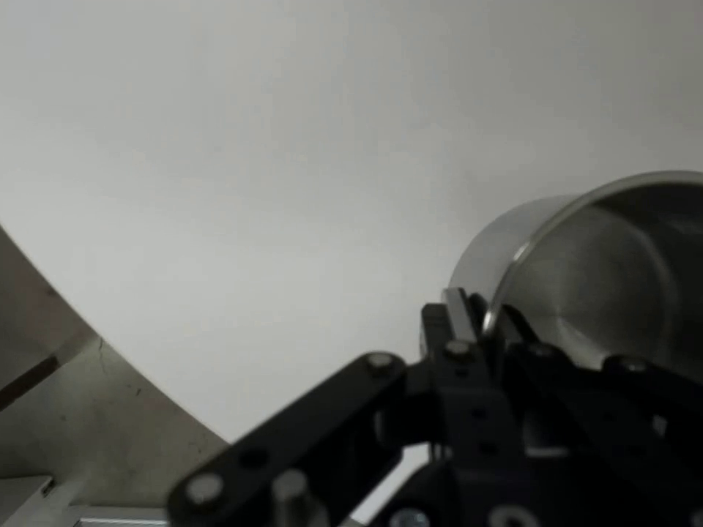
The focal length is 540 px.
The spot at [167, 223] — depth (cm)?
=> 25.9 cm
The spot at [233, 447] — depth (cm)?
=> 9.4 cm
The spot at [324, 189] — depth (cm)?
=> 23.8 cm
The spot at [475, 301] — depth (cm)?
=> 16.0 cm
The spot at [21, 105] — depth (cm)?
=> 25.2 cm
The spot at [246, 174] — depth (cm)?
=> 24.3 cm
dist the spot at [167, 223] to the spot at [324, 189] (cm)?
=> 7.9 cm
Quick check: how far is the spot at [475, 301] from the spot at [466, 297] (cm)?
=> 0.4 cm
